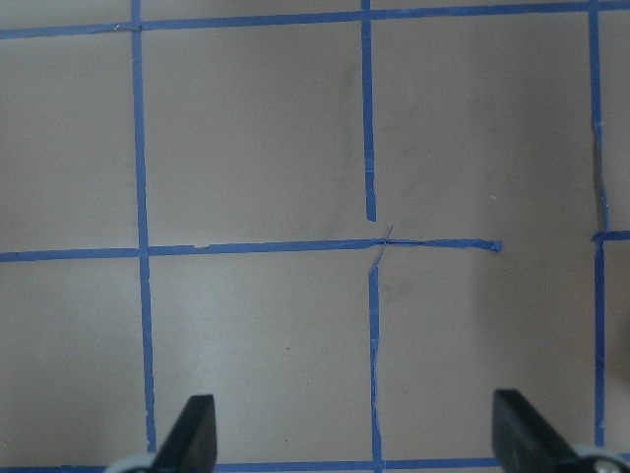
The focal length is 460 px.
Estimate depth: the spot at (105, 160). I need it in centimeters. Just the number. 48.9
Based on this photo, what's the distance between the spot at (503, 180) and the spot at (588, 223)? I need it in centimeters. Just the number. 9.9
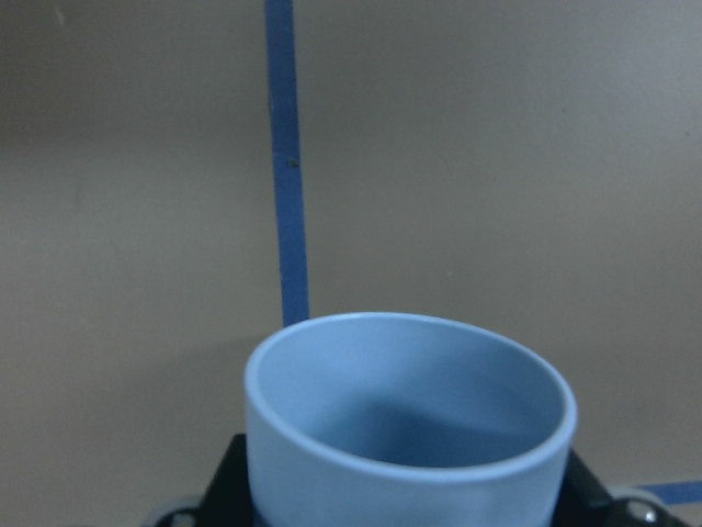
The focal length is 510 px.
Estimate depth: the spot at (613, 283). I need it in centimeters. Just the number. 20.6
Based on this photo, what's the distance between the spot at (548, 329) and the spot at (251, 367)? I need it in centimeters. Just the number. 11.8
